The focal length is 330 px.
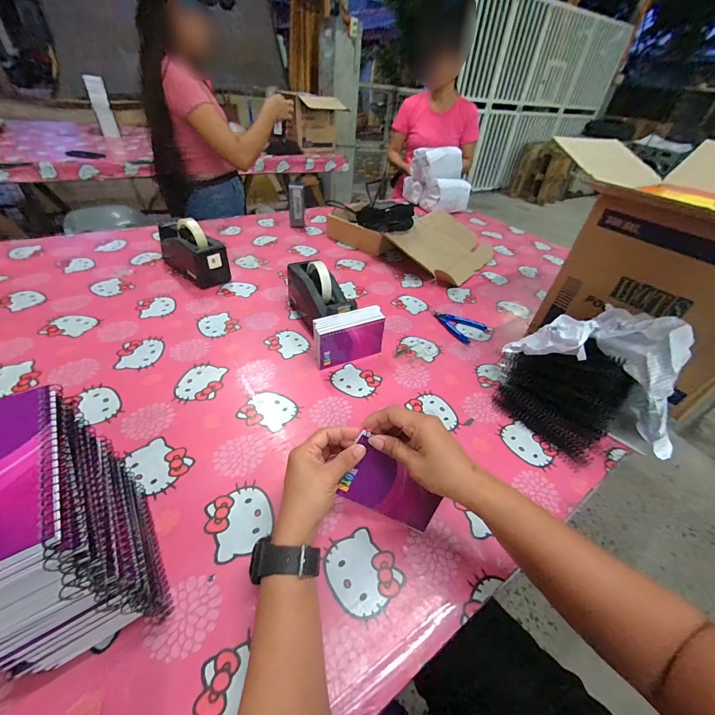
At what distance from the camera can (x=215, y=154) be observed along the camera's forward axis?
3.617 ft

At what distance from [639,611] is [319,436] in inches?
12.32

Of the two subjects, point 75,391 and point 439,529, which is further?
point 75,391

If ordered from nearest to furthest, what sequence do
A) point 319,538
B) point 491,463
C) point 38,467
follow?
point 38,467
point 319,538
point 491,463

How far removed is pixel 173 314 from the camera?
676mm

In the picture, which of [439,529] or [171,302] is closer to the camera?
[439,529]

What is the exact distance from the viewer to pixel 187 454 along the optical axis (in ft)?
1.46

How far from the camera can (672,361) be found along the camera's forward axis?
0.47 m

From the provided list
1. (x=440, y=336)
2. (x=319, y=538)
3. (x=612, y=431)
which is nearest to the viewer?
(x=319, y=538)

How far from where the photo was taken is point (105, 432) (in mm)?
453

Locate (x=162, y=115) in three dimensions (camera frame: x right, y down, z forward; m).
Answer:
(-0.659, -0.819, 1.098)

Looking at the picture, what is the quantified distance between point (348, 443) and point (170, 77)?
3.970ft

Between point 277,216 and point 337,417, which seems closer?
point 337,417

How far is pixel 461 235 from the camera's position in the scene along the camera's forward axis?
3.573 ft

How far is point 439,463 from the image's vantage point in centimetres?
31.0

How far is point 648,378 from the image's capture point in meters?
0.49

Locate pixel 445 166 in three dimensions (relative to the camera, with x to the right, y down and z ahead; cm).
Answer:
(35.5, -76.5, 130.5)

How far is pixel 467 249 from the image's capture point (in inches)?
41.43

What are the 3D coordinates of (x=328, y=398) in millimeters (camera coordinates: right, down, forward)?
(-49, 67, 539)

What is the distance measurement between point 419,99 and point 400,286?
130.4cm

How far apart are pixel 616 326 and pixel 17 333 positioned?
1017 millimetres

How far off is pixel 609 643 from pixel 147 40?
1683 millimetres

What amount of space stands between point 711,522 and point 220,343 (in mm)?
1981
